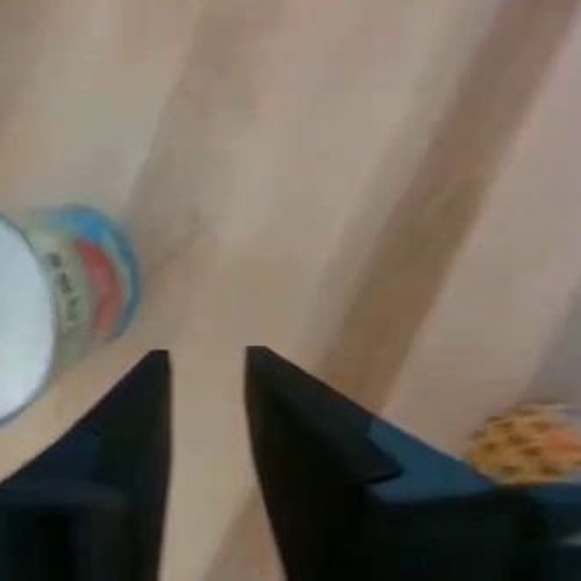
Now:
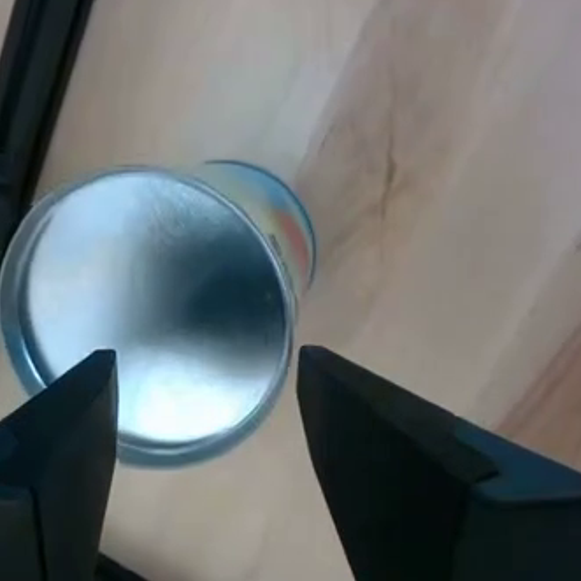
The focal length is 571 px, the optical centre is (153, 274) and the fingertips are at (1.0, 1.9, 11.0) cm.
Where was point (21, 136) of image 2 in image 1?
out of view
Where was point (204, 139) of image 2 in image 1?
[51, 189]
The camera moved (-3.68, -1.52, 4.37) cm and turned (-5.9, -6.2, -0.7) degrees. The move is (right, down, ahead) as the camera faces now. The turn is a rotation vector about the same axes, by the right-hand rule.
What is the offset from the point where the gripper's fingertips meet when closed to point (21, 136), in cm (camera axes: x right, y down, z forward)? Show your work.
Same point in image 1: out of view, so can't triangulate
Estimated depth ≈ 21.4 cm
Right of the camera = (x − centre x) × depth / focal length = (21 − 153) × 21.4 / 571 = -4.9 cm
Down from the camera = (y − centre y) × depth / focal length = (136 − 274) × 21.4 / 571 = -5.2 cm
Offset = (right, down, depth) − fingertips = (-4.9, -5.2, 21.4) − (1.0, 1.9, 11.0) = (-5.9, -7.1, 10.4) cm
Would closing now pinch that exact spot? no
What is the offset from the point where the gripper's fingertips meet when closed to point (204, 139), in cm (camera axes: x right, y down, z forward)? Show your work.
Same point in image 1: (51, 189)
Lens distortion: small
Without the rotation = (51, 189) rotated by (5.9, 6.2, 0.7) degrees = (114, 128)
Shift in x = 114 − 204 = -90 px
Pixels from centre = 114 − 153 = -39 px
Depth = (focal length × move right − pixels from centre × move ahead) / shift = (571 × (-3.68) − (-39) × 4.37) / (-90) = (-2101.28 − (-170.43)) / (-90) = -1930.85 / (-90) = 21.5 cm
Right of the camera = (x − centre x) × depth / focal length = (204 − 153) × 21.5 / 571 = 1.9 cm
Down from the camera = (y − centre y) × depth / focal length = (139 − 274) × 21.5 / 571 = -5.1 cm
Offset = (right, down, depth) − fingertips = (1.9, -5.1, 21.5) − (1.0, 1.9, 11.0) = (0.9, -7.0, 10.5) cm
Would closing now pinch that exact spot? no
